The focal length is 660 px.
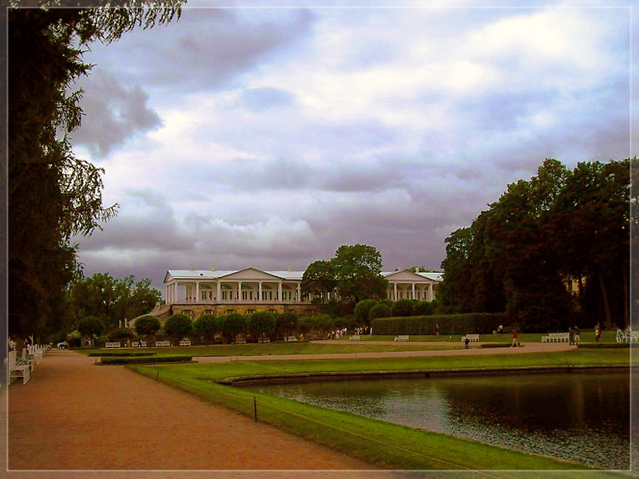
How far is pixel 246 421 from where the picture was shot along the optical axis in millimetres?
12281

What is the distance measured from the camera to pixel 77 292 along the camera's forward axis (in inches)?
2638

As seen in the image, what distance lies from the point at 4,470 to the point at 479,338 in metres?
45.4

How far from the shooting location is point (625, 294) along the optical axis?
45.5 meters

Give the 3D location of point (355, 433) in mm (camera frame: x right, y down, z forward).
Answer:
(554, 3031, 10359)

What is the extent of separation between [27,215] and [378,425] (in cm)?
743

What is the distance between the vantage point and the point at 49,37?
9.12 meters

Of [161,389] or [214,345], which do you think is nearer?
[161,389]

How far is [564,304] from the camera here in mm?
50500

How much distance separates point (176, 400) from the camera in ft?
52.4

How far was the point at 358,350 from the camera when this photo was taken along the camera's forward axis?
43.8 meters

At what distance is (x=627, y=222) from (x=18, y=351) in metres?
36.1

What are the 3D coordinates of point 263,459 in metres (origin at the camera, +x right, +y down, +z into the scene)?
(-0.74, 2.90, 8.77)

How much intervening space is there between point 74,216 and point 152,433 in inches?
212

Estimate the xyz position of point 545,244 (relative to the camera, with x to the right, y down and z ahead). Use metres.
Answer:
(16.82, 0.39, 49.38)

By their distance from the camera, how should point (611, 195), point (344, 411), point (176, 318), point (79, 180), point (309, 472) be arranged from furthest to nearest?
point (176, 318) → point (611, 195) → point (344, 411) → point (79, 180) → point (309, 472)

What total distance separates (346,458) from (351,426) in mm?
2843

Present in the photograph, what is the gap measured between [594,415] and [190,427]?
31.6 ft

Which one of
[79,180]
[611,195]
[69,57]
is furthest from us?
[611,195]

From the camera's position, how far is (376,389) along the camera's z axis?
2227 cm

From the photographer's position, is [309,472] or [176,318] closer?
[309,472]

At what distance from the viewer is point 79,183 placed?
43.9ft
